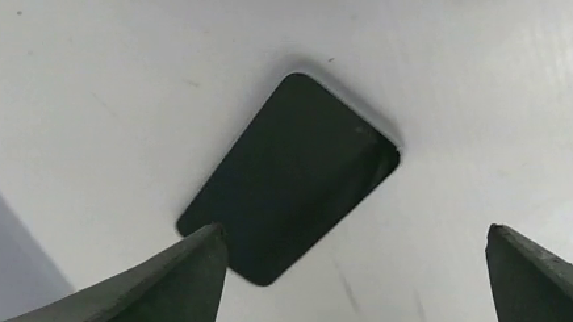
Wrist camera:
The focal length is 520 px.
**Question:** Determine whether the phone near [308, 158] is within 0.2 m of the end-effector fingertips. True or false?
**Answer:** True.

